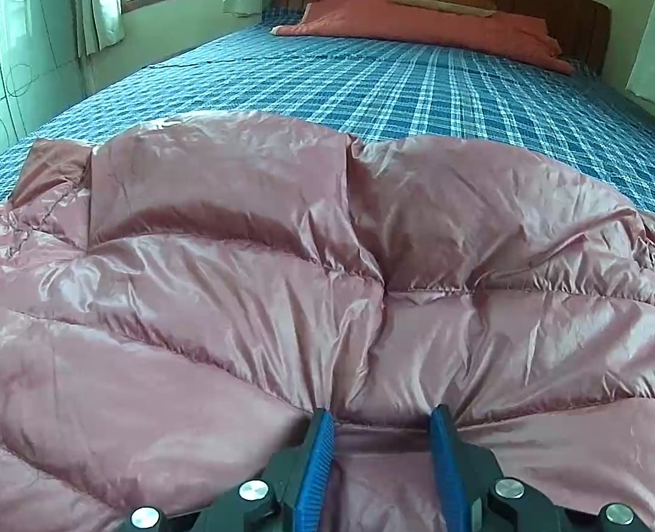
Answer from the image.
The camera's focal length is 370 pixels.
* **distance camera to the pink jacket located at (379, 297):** 5 inches
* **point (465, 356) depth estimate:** 4 inches
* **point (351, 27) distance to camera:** 41 inches
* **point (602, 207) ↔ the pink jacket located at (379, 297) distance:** 5 inches
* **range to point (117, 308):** 4 inches
